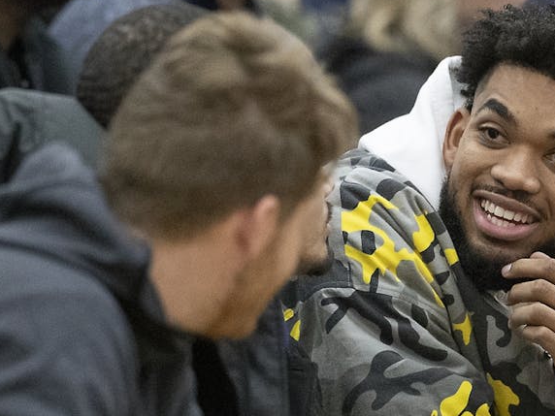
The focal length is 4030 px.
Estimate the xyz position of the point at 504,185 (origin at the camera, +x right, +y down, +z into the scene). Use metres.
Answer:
(0.36, -0.04, 6.40)

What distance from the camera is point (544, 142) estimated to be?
21.0ft

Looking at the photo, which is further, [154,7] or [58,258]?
[154,7]

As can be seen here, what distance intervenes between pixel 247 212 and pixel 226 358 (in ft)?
3.27

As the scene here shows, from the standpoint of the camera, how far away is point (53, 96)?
715 cm

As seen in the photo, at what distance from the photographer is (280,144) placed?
4772 millimetres

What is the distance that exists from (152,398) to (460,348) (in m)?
1.61

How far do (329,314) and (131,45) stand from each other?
1.00 meters

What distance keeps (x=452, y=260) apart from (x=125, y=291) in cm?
183

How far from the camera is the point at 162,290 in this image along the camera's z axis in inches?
186

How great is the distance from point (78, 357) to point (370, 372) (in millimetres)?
1801

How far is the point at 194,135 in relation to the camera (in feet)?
15.4

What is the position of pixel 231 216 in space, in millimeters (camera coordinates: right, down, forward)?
(-54, 10, 4739)

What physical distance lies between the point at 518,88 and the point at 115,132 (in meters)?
1.74

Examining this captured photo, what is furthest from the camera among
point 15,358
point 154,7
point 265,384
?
point 154,7

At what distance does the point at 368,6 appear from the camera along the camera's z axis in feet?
37.8

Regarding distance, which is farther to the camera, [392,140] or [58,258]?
[392,140]

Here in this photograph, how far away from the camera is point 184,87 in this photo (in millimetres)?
4768

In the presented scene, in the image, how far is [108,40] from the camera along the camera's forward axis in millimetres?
7222

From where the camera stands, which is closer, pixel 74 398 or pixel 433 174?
pixel 74 398

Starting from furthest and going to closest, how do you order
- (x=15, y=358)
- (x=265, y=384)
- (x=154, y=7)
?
1. (x=154, y=7)
2. (x=265, y=384)
3. (x=15, y=358)

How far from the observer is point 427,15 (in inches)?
442

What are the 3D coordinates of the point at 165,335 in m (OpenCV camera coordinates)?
(-0.13, 0.15, 4.75)
